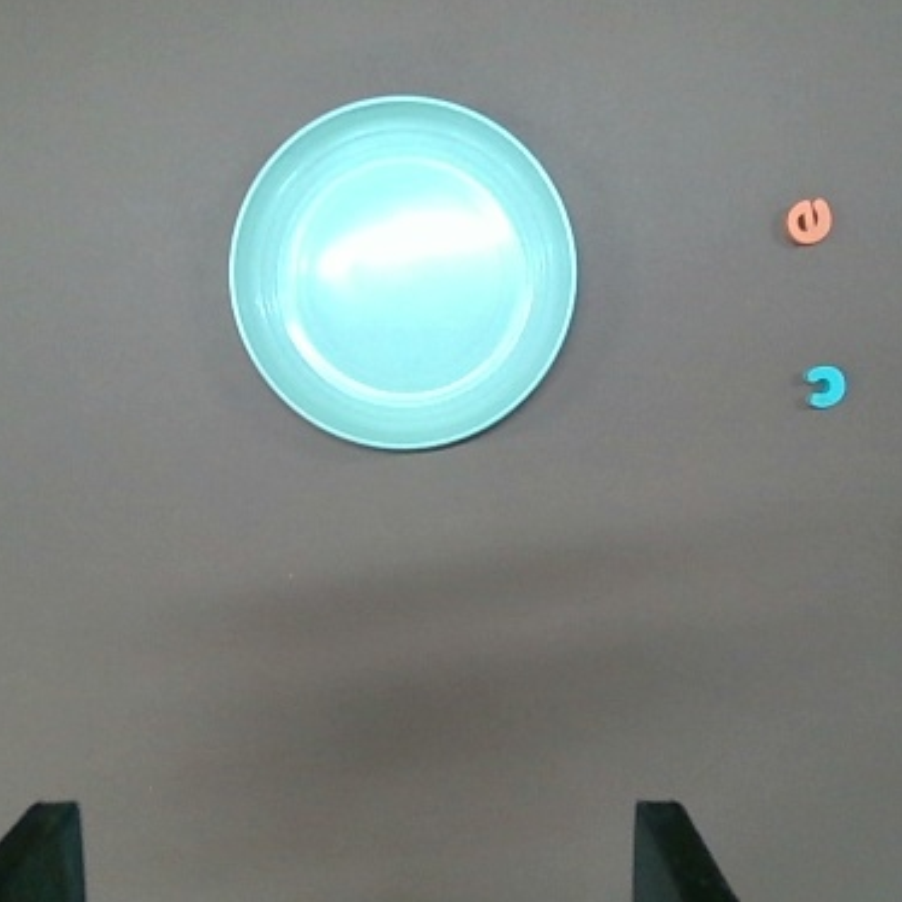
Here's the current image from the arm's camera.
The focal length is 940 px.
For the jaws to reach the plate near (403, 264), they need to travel 0.000 m to the right, 0.148 m up and 0.398 m forward.
